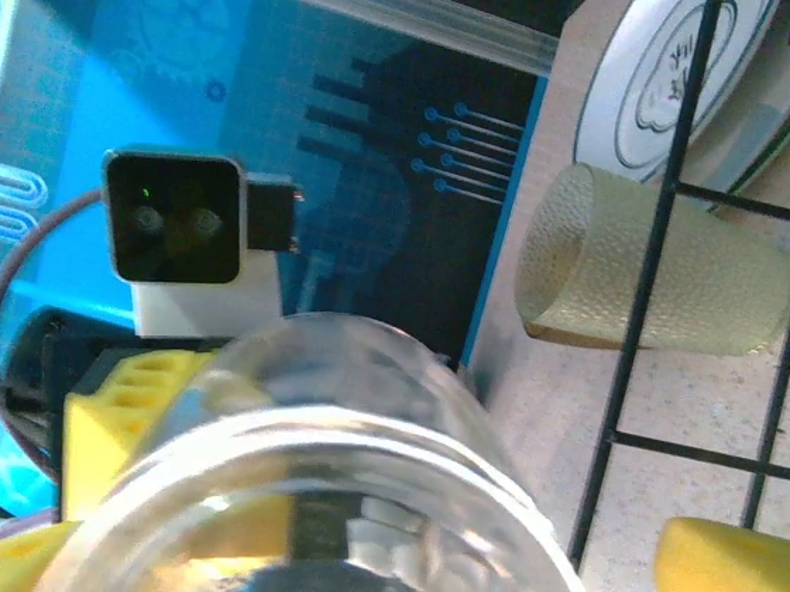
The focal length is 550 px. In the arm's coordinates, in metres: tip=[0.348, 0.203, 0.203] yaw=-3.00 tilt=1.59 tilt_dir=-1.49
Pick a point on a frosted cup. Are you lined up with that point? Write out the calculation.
Frosted cup: at (725, 288)
Where the gripper would land, going straight down: right of the picture
Error right in the picture ≈ 0.043 m, after correcting for the viewing angle (in raw pixels, the point is left of the landing spot)
Error up in the picture ≈ 0.166 m
Picture right, in the arm's axes = (cos(yaw), sin(yaw)) = (cos(-3.00), sin(-3.00)) = (-0.990, -0.141)
Picture up, in the arm's axes = (-sin(yaw), cos(yaw)) = (0.141, -0.990)
Move = error right · picture right + error up · picture up = 0.043 · (-0.990, -0.141) + 0.166 · (0.141, -0.990) = (-0.019, -0.170) m
Target = tip + move = (0.348, 0.203) + (-0.019, -0.170) = (0.329, 0.033) m
Distance to move = √((-0.019)² + (-0.170)²) = 0.171 m
Lined up (within 0.02 m)? 0.171 ≥ 0.02, so no
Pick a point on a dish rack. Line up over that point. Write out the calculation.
Dish rack: at (612, 437)
Where the gripper would land, going straight down: right of the picture
Error right in the picture ≈ -0.005 m
Error up in the picture ≈ 0.078 m
Picture right, in the arm's axes = (cos(yaw), sin(yaw)) = (cos(-3.00), sin(-3.00)) = (-0.990, -0.141)
Picture up, in the arm's axes = (-sin(yaw), cos(yaw)) = (0.141, -0.990)
Move = error right · picture right + error up · picture up = -0.005 · (-0.990, -0.141) + 0.078 · (0.141, -0.990) = (0.016, -0.077) m
Target = tip + move = (0.348, 0.203) + (0.016, -0.077) = (0.364, 0.126) m
Distance to move = √(0.016² + (-0.077)²) = 0.079 m
Lined up already (within 0.02 m)? 0.079 ≥ 0.02, so no
